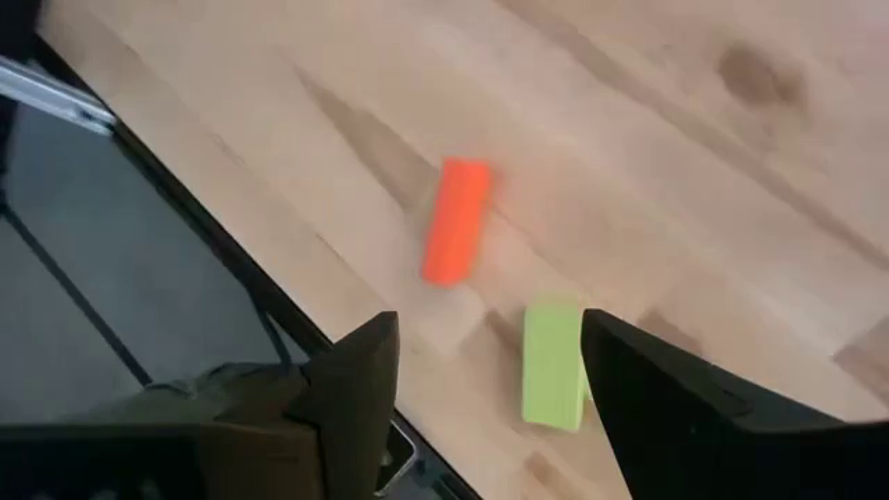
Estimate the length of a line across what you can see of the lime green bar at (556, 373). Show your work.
Actual span ≈ 6.3 cm
Edges: (556, 303), (556, 428)
Apparent span = 428 − 303 = 125 px
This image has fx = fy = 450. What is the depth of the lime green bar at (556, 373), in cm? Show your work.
Distance from the camera = focal length × actual span ÷ apparent span = 450 × 6.3 ÷ 125 = 22.7 cm
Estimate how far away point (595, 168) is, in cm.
21.4
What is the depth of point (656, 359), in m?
0.078
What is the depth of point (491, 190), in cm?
23.5
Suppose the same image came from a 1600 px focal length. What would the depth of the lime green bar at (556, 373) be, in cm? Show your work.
Distance from the camera = focal length × actual span ÷ apparent span = 1600 × 6.3 ÷ 125 = 80.6 cm
